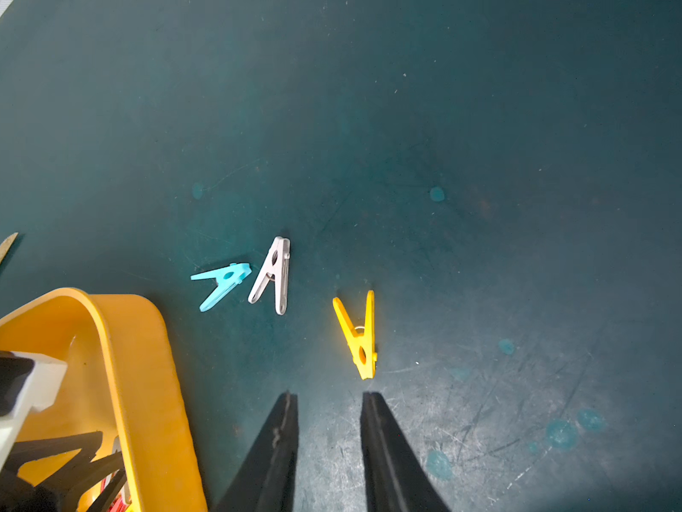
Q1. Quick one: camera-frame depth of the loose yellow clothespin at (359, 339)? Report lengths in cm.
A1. About 21.4 cm.

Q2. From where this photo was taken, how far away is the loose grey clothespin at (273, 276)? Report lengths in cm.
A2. Maybe 23.6 cm.

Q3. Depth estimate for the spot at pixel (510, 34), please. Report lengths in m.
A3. Depth: 0.209 m.

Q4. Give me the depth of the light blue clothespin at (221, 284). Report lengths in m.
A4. Approximately 0.244 m.

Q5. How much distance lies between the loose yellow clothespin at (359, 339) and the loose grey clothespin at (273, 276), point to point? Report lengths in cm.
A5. 8.4 cm or so.

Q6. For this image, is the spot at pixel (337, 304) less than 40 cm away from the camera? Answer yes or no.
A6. yes

